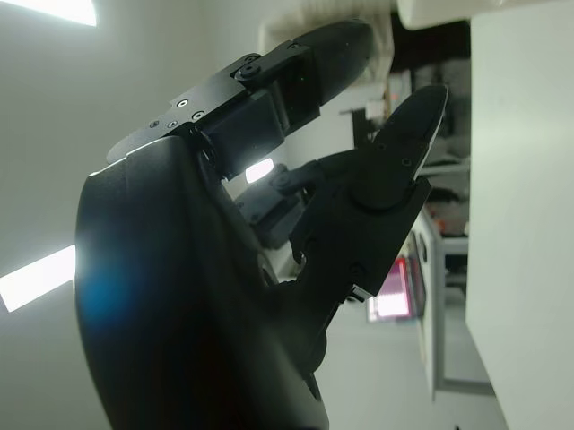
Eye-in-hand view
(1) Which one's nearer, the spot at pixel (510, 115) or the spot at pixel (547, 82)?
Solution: the spot at pixel (547, 82)
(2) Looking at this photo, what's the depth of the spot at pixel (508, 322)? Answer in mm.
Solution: 455 mm
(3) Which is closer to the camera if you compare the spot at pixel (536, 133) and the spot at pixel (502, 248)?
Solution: the spot at pixel (536, 133)
